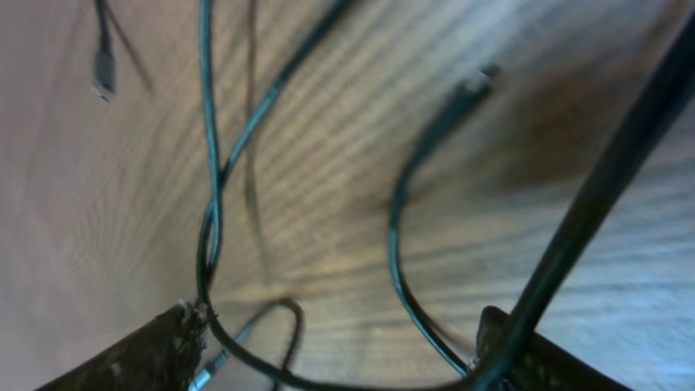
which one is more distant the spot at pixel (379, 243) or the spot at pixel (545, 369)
spot at pixel (379, 243)
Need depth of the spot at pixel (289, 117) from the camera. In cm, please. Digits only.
16.4
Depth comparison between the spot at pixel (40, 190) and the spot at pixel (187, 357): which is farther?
spot at pixel (40, 190)
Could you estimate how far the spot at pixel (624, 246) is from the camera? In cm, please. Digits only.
11.0
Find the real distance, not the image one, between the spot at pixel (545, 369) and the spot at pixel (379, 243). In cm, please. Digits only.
9.7
